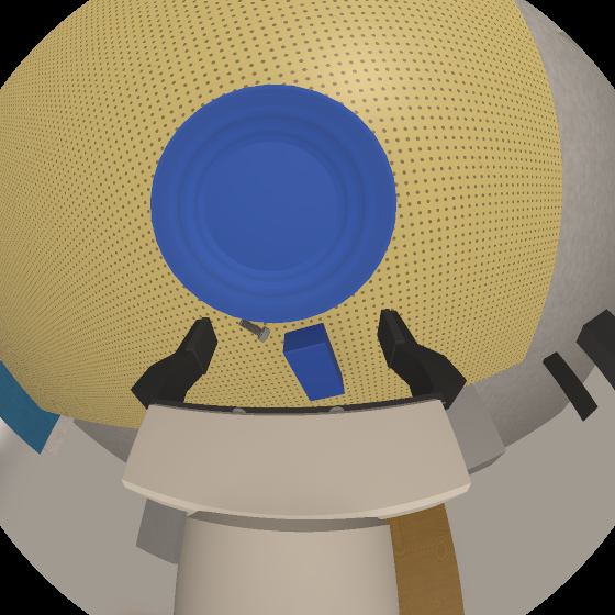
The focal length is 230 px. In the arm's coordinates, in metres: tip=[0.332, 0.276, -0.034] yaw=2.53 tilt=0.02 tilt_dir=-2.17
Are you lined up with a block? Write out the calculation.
Block: pixel (313, 361)
Where the gripper would land: (296, 283)
Error right in the picture ≈ 0.010 m
Error up in the picture ≈ -0.065 m
Picture right, in the arm's axes = (cos(yaw), sin(yaw)) = (cos(2.53), sin(2.53)) = (-0.819, 0.574)
Picture up, in the arm's axes = (-sin(yaw), cos(yaw)) = (-0.574, -0.819)
Move = error right × picture right + error up × picture up = 0.010 × (-0.819, 0.574) + (-0.065) × (-0.574, -0.819) = (0.029, 0.059) m
Goal = tip + move = (0.332, 0.276) + (0.029, 0.059) = (0.361, 0.335) m
Length of the move = √(0.029² + 0.059²) = 0.066 m
Lined up (within 0.02 m)? 0.066 ≥ 0.02, so no
